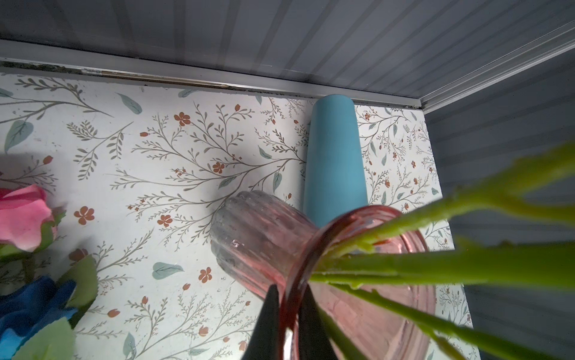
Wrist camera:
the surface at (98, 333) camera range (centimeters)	20
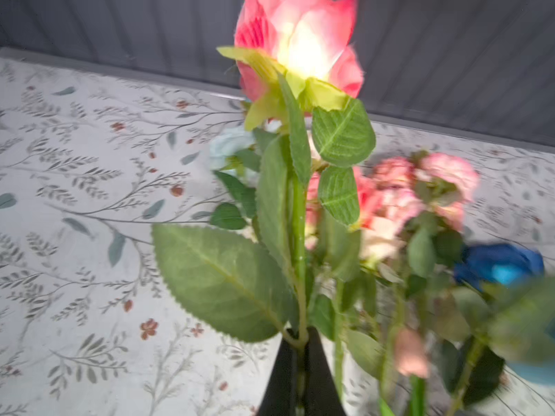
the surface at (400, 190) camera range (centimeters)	28
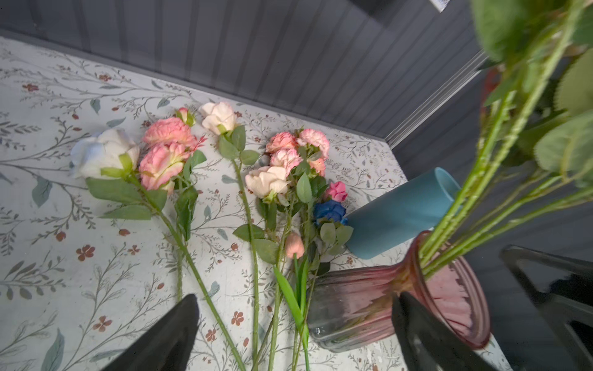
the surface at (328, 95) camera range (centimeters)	62
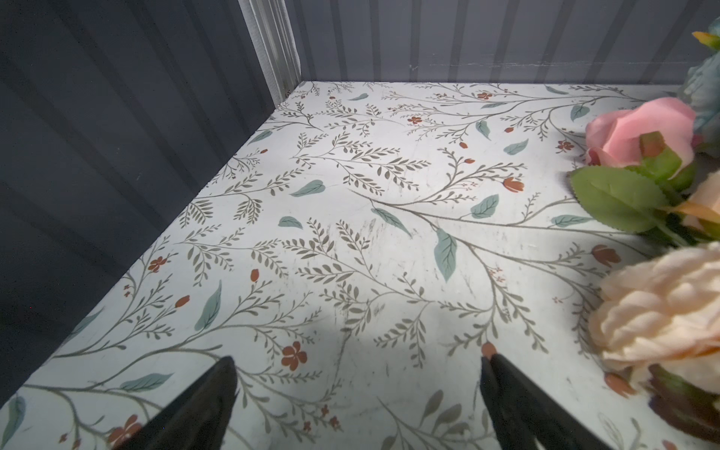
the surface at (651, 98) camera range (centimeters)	26
